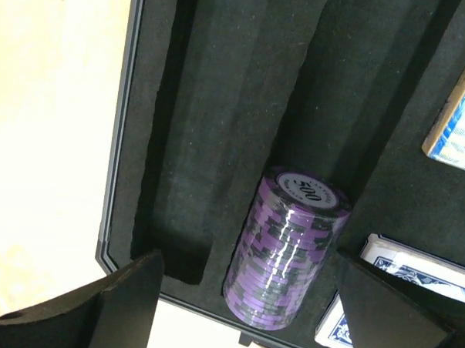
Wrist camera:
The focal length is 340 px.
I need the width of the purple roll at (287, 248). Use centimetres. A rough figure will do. 4 centimetres
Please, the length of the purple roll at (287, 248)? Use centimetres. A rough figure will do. 7 centimetres
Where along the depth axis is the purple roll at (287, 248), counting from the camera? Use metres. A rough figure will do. 0.13 metres
